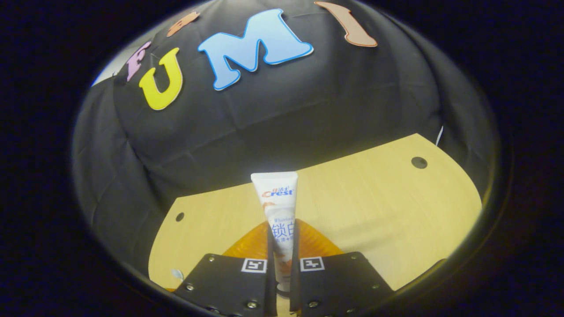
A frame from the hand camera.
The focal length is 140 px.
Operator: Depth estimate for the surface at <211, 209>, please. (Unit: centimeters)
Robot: 37.1 centimeters, roughly.
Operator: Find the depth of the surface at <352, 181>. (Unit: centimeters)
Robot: The depth is 31.0 centimeters.
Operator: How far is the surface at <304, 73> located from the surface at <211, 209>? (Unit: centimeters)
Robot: roughly 54.4 centimeters
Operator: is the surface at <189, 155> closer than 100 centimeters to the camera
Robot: yes
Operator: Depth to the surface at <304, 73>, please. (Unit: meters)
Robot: Around 0.345 meters.
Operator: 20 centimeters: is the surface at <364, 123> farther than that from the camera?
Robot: yes
